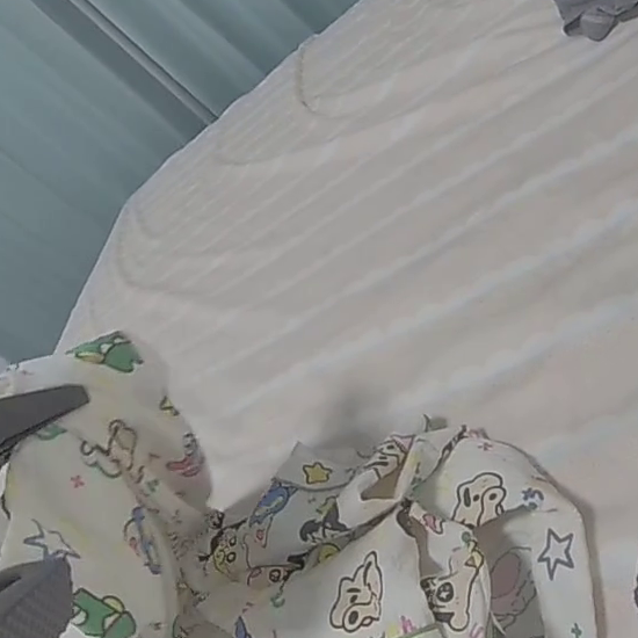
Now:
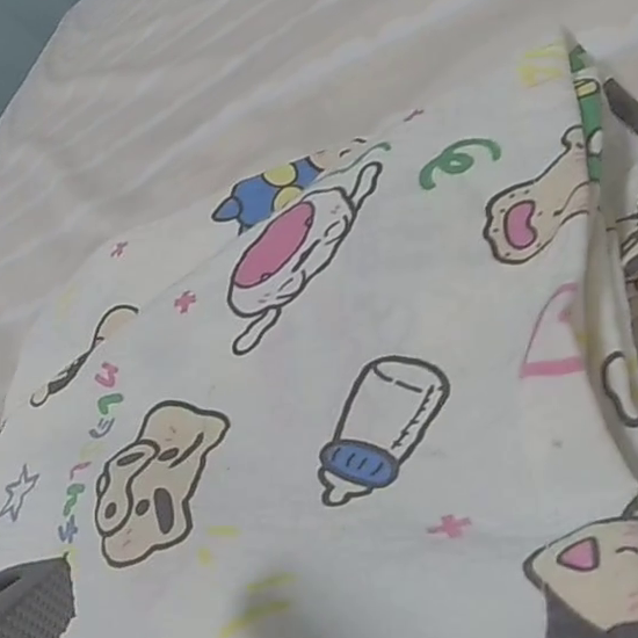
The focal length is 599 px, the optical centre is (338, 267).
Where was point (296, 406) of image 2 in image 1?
[357, 569]
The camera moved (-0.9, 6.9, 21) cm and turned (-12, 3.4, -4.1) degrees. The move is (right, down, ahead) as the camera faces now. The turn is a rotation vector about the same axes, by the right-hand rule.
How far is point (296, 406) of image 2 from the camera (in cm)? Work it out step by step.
Match in image 1: (357, 569)
Lens distortion: too large to triangulate
Estimated depth ≈ 14.3 cm
